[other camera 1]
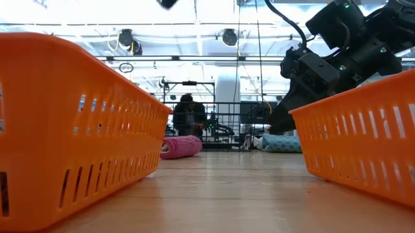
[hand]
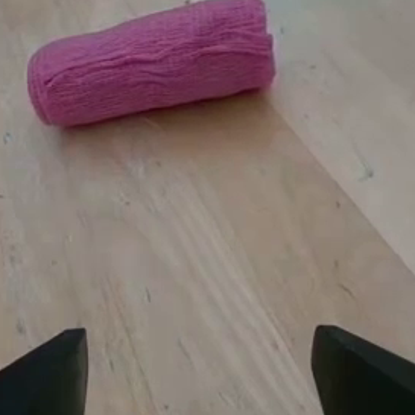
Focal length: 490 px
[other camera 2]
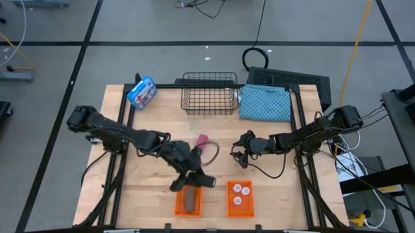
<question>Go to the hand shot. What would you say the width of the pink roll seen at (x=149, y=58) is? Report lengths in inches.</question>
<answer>around 1.5 inches</answer>
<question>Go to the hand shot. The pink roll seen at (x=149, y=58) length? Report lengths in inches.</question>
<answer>around 4.2 inches</answer>
